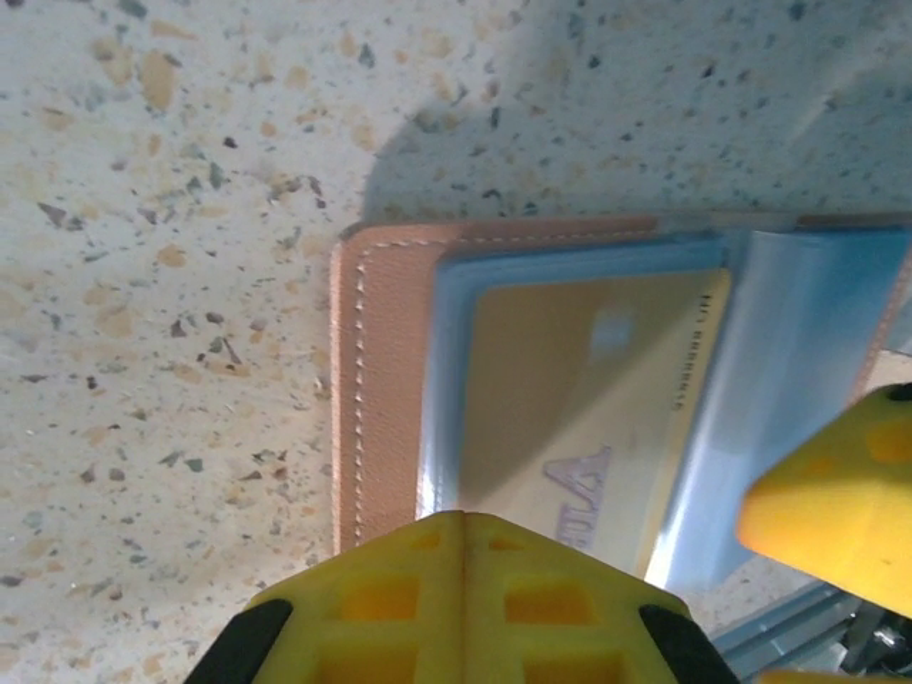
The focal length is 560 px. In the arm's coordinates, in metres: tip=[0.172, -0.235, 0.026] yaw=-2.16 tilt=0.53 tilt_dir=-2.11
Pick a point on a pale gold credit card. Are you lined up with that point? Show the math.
Pale gold credit card: pixel (576, 405)
Spot straight below the gripper: (423, 493)
Gap right in the image ≈ 0.027 m
Gap up in the image ≈ 0.017 m
Image right, in the arm's axes = (cos(yaw), sin(yaw)) = (cos(-2.16), sin(-2.16)) = (-0.556, -0.831)
Image up, in the arm's axes = (-sin(yaw), cos(yaw)) = (0.831, -0.556)
Move = gap right × image right + gap up × image up = 0.027 × (-0.556, -0.831) + 0.017 × (0.831, -0.556) = (-0.001, -0.032) m
Goal = tip + move = (0.172, -0.235) + (-0.001, -0.032) = (0.171, -0.267) m
Length of the move = √((-0.001)² + (-0.032)²) = 0.032 m
Lined up (within 0.02 m)? 0.032 ≥ 0.02, so no
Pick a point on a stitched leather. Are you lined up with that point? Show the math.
Stitched leather: pixel (378, 386)
Spot straight below the gripper: (423, 493)
Gap right in the image ≈ -0.008 m
Gap up in the image ≈ 0.028 m
Image right, in the arm's axes = (cos(yaw), sin(yaw)) = (cos(-2.16), sin(-2.16)) = (-0.556, -0.831)
Image up, in the arm's axes = (-sin(yaw), cos(yaw)) = (0.831, -0.556)
Move = gap right × image right + gap up × image up = -0.008 × (-0.556, -0.831) + 0.028 × (0.831, -0.556) = (0.028, -0.009) m
Goal = tip + move = (0.172, -0.235) + (0.028, -0.009) = (0.200, -0.244) m
Length of the move = √(0.028² + (-0.009)²) = 0.029 m
Lined up (within 0.02 m)? 0.029 ≥ 0.02, so no
